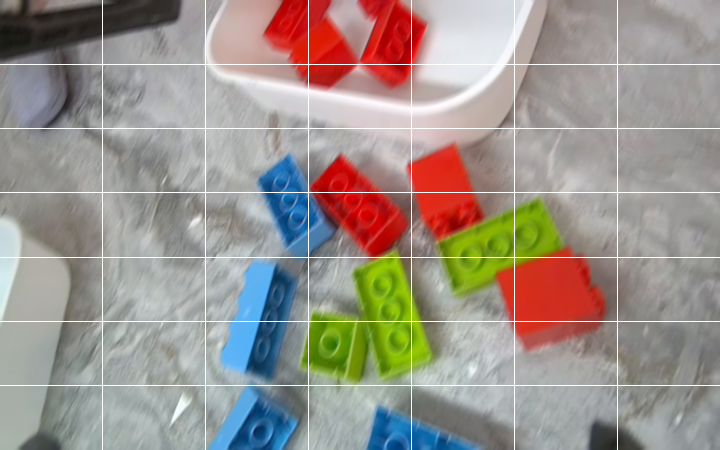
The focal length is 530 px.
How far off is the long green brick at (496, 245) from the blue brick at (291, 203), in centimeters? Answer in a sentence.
The estimated distance from the long green brick at (496, 245) to the blue brick at (291, 203) is 14.1 cm.

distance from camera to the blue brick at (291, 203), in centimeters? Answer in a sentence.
The picture puts the blue brick at (291, 203) at a depth of 37.1 cm.

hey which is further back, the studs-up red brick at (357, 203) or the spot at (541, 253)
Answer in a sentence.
Depth comparison of the studs-up red brick at (357, 203) and the spot at (541, 253): the farther is the studs-up red brick at (357, 203).

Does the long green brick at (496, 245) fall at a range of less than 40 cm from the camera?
Yes.

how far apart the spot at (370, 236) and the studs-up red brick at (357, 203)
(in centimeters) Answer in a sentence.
The 3D distance between the spot at (370, 236) and the studs-up red brick at (357, 203) comes to 2.3 cm.

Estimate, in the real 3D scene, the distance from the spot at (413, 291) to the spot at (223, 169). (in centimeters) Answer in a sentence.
In the real scene, the spot at (413, 291) and the spot at (223, 169) are separated by 19.4 cm, point to point.

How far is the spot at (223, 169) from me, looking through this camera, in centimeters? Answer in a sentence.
The depth of the spot at (223, 169) is 43.2 cm.

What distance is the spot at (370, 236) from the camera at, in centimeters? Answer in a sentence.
By my estimate, the spot at (370, 236) is 34.4 cm from the camera.

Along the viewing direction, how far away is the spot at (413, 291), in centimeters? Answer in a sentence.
From where the picture was taken, the spot at (413, 291) is about 33.2 cm away.

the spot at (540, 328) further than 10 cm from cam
Yes.

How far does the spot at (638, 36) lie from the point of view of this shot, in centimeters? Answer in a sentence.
The picture puts the spot at (638, 36) at a depth of 33.4 cm.

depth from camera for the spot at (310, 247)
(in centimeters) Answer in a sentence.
The distance from the camera to the spot at (310, 247) is 35.6 cm.

